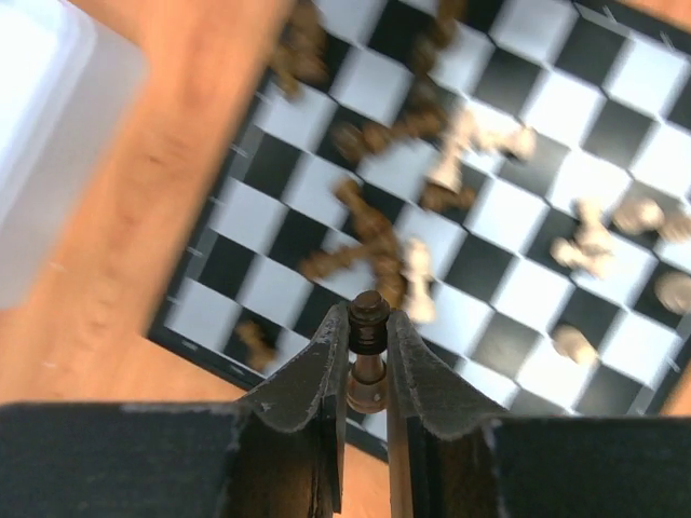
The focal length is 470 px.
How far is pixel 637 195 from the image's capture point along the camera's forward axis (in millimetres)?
235

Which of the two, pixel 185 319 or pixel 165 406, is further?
pixel 185 319

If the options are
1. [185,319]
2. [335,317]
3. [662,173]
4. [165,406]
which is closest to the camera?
[165,406]

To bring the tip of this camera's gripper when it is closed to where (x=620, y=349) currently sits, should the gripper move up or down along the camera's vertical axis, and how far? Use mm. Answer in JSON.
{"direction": "down", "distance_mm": 30}

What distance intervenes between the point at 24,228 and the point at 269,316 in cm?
14.7

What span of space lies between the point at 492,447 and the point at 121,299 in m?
0.31

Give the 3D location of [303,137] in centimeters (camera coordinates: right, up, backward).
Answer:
(-2.3, 6.7, -26.1)

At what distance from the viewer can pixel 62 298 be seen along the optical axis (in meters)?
0.31

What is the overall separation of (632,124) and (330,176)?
161 millimetres

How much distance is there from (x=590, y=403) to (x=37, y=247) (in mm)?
335

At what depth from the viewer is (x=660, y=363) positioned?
238 mm

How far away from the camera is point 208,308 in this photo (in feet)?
0.91

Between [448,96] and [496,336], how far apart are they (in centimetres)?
13.2

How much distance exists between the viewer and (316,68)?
0.24m

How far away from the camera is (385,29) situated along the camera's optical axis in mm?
250

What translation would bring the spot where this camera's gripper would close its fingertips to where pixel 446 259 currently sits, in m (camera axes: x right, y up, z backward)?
(0.047, 0.019, -0.103)

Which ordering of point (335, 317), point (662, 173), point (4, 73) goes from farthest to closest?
point (4, 73) → point (662, 173) → point (335, 317)

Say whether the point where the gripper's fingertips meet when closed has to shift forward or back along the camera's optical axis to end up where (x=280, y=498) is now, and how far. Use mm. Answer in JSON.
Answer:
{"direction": "back", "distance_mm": 103}

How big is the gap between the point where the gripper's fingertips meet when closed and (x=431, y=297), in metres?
0.11

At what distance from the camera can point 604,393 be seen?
0.24 meters

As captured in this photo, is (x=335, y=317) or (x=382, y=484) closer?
(x=335, y=317)

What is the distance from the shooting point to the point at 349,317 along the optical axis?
13.6 centimetres

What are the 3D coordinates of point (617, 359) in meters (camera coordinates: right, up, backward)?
(0.146, -0.054, -0.241)

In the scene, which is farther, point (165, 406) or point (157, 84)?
point (157, 84)

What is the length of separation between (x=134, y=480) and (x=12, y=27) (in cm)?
36.3

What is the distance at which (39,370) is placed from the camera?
31.4 cm

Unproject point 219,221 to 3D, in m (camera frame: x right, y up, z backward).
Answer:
(-0.071, 0.021, -0.272)
